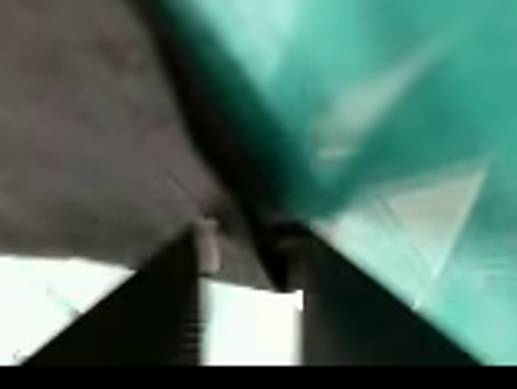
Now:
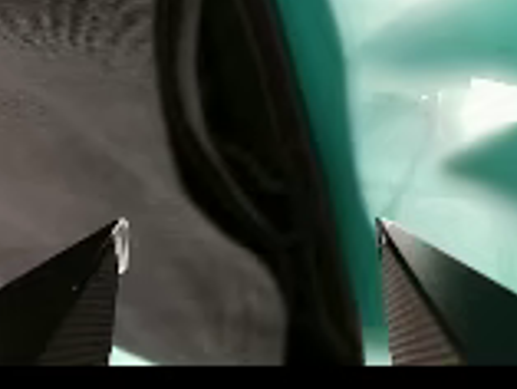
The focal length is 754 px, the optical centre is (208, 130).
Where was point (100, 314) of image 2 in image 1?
on the gripper
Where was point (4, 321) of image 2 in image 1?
on the gripper
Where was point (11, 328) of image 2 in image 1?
on the gripper
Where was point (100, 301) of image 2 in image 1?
on the gripper
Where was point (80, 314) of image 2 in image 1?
on the gripper
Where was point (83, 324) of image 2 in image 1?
on the gripper
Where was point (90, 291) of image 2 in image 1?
on the gripper
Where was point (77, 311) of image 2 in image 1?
on the gripper
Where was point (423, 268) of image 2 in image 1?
on the gripper
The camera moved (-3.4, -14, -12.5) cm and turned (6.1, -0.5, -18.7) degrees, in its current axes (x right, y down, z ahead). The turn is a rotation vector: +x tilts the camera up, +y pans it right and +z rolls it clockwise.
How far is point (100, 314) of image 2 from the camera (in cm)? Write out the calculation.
Match in image 1: it moves with the camera, so can't triangulate
Depth by eye ≈ 15.1 cm
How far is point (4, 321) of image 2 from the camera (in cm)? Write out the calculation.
Match in image 1: it moves with the camera, so can't triangulate
Depth by eye ≈ 11.5 cm
